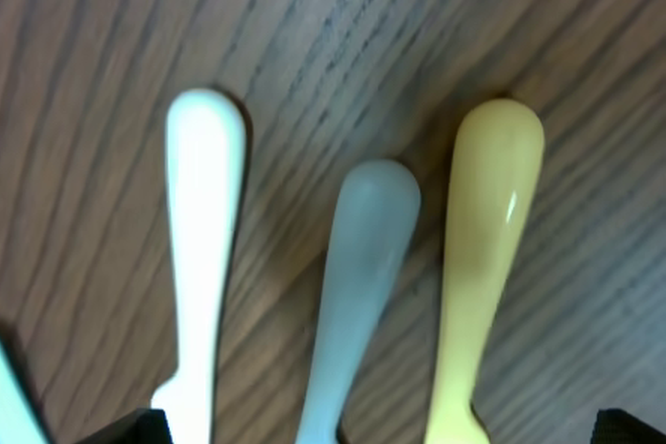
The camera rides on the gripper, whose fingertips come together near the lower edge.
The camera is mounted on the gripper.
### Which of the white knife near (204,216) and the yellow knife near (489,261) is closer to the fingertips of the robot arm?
the yellow knife

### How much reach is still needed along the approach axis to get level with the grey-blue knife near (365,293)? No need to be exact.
around 6 cm

